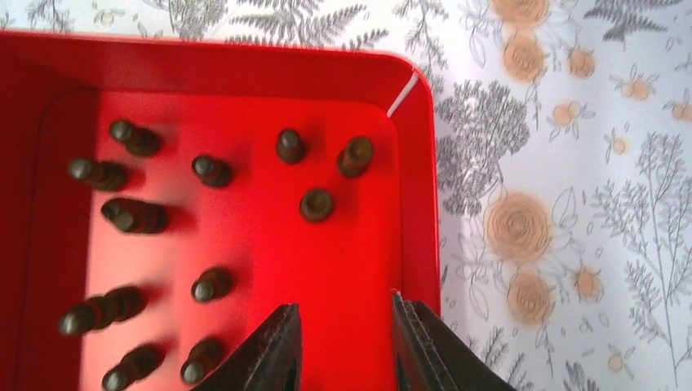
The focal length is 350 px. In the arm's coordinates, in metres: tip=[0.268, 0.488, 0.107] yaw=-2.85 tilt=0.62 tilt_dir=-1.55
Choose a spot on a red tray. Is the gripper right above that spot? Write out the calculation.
Red tray: pixel (217, 95)
Going straight down, the gripper lands at: (325, 288)
Error right in the image ~ -0.058 m
Error up in the image ~ 0.102 m
Image right, in the arm's axes = (cos(yaw), sin(yaw)) = (cos(-2.85), sin(-2.85)) = (-0.958, -0.287)
Image up, in the arm's axes = (-sin(yaw), cos(yaw)) = (0.287, -0.958)
Move = error right * image right + error up * image up = -0.058 * (-0.958, -0.287) + 0.102 * (0.287, -0.958) = (0.085, -0.081) m
Goal = tip + move = (0.268, 0.488) + (0.085, -0.081) = (0.353, 0.407) m
Distance to move = sqrt(0.085**2 + (-0.081)**2) = 0.117 m
Lined up (within 0.02 m)? 0.117 >= 0.02, so no
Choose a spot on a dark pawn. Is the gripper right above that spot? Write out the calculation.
Dark pawn: pixel (140, 140)
Going straight down, the gripper lands at: (325, 288)
Error right in the image ~ -0.090 m
Error up in the image ~ 0.073 m
Image right, in the arm's axes = (cos(yaw), sin(yaw)) = (cos(-2.85), sin(-2.85)) = (-0.958, -0.287)
Image up, in the arm's axes = (-sin(yaw), cos(yaw)) = (0.287, -0.958)
Move = error right * image right + error up * image up = -0.090 * (-0.958, -0.287) + 0.073 * (0.287, -0.958) = (0.107, -0.044) m
Goal = tip + move = (0.268, 0.488) + (0.107, -0.044) = (0.375, 0.444) m
Distance to move = sqrt(0.107**2 + (-0.044)**2) = 0.116 m
Lined up (within 0.02 m)? 0.116 >= 0.02, so no
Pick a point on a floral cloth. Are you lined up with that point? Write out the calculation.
Floral cloth: pixel (558, 75)
Going straight down, the gripper lands at: (325, 288)
Error right in the image ~ 0.146 m
Error up in the image ~ 0.128 m
Image right, in the arm's axes = (cos(yaw), sin(yaw)) = (cos(-2.85), sin(-2.85)) = (-0.958, -0.287)
Image up, in the arm's axes = (-sin(yaw), cos(yaw)) = (0.287, -0.958)
Move = error right * image right + error up * image up = 0.146 * (-0.958, -0.287) + 0.128 * (0.287, -0.958) = (-0.103, -0.165) m
Goal = tip + move = (0.268, 0.488) + (-0.103, -0.165) = (0.165, 0.323) m
Distance to move = sqrt((-0.103)**2 + (-0.165)**2) = 0.195 m
Lined up (within 0.02 m)? 0.195 >= 0.02, so no
